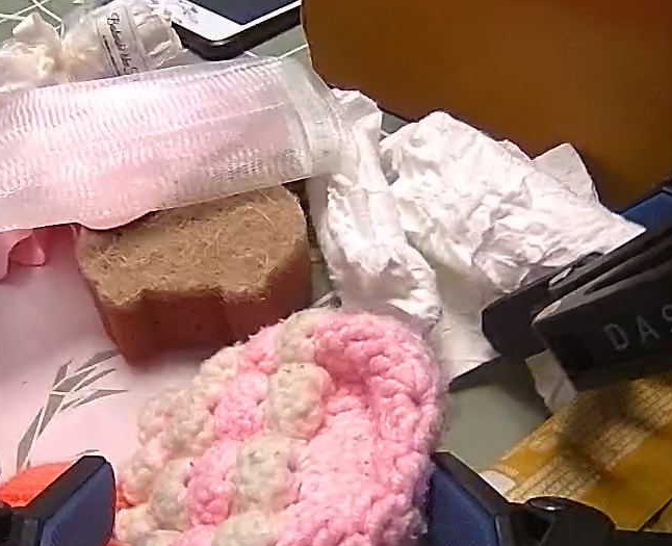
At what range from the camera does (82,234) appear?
10.02 inches

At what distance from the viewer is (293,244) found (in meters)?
0.247

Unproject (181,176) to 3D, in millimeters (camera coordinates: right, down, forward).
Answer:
(-52, -33, 259)

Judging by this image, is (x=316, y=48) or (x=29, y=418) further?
(x=316, y=48)

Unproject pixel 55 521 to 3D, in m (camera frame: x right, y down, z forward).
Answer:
(-0.043, 0.039, 0.111)

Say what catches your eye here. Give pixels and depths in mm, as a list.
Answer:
- yellow packet (646, 455): 179 mm

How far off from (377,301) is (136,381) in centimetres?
8.8

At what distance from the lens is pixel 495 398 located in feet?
0.781

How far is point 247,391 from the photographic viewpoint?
16.9 cm

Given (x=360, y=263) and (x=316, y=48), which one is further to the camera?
(x=316, y=48)

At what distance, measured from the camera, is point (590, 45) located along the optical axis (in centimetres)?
25.8

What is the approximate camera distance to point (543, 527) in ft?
0.337

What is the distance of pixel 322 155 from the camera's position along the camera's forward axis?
266mm

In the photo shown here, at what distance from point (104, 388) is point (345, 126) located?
126 mm

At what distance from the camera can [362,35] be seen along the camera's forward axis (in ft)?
1.086

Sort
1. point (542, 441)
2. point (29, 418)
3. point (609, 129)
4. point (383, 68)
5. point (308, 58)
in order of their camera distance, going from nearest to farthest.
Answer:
1. point (542, 441)
2. point (29, 418)
3. point (609, 129)
4. point (383, 68)
5. point (308, 58)

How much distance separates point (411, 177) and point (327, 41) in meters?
0.124

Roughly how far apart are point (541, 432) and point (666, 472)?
34 mm
